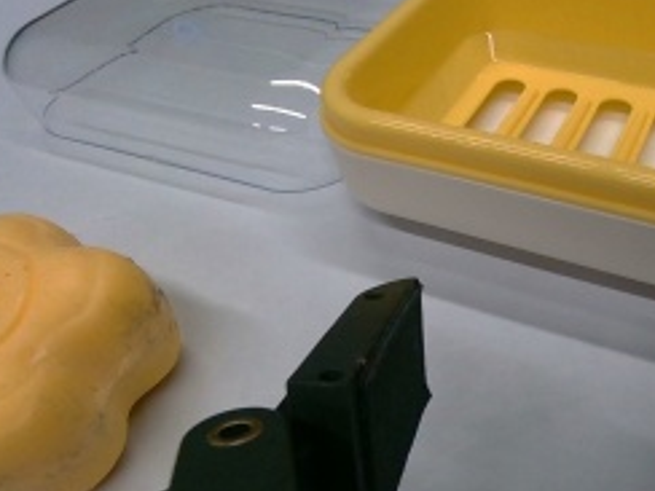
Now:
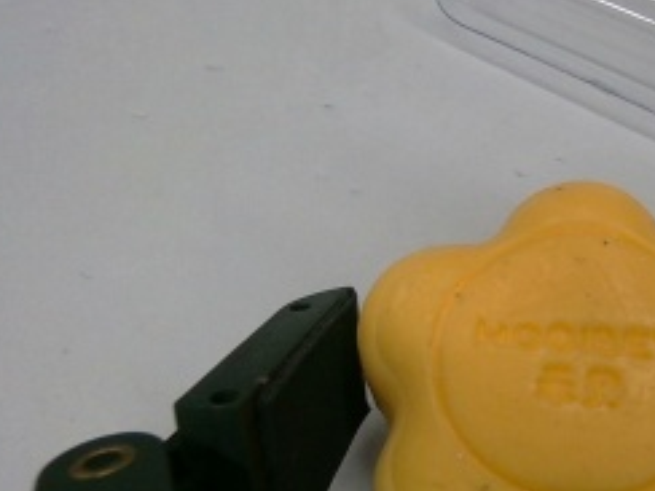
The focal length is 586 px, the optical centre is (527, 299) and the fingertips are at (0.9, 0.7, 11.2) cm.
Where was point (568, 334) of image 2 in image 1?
out of view
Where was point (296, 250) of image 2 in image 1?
out of view
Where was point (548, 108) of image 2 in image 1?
[111, 183]
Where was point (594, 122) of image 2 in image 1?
[145, 186]
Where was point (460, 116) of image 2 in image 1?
[35, 202]
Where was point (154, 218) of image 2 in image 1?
out of view
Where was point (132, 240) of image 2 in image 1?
out of view
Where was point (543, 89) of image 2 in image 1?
[112, 171]
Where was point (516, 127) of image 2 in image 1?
[80, 201]
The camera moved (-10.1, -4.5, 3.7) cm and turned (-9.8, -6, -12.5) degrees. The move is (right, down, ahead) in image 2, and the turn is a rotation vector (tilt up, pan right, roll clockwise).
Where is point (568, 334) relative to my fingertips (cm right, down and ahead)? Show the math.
Match in image 1: out of view, so can't triangulate
Depth by eye: about 7.5 cm
Right of the camera = (x - centre x) * depth / focal length = (568 - 527) * 7.5 / 586 = 0.5 cm
Down from the camera = (y - centre y) * depth / focal length = (334 - 299) * 7.5 / 586 = 0.4 cm
From the fingertips = (right, down, depth) - fingertips = (0.5, 0.4, 7.5) - (0.9, 0.7, 11.2) = (-0.4, -0.3, -3.7) cm
If I closed now, would that point be between the fingertips? maybe
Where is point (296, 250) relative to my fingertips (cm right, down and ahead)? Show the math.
Match in image 1: out of view, so can't triangulate
Depth by eye: about 12.4 cm
Right of the camera = (x - centre x) * depth / focal length = (296 - 527) * 12.4 / 586 = -4.9 cm
Down from the camera = (y - centre y) * depth / focal length = (250 - 299) * 12.4 / 586 = -1.0 cm
From the fingertips = (right, down, depth) - fingertips = (-4.9, -1.0, 12.4) - (0.9, 0.7, 11.2) = (-5.8, -1.7, 1.2) cm
If I closed now, would that point be between the fingertips? no
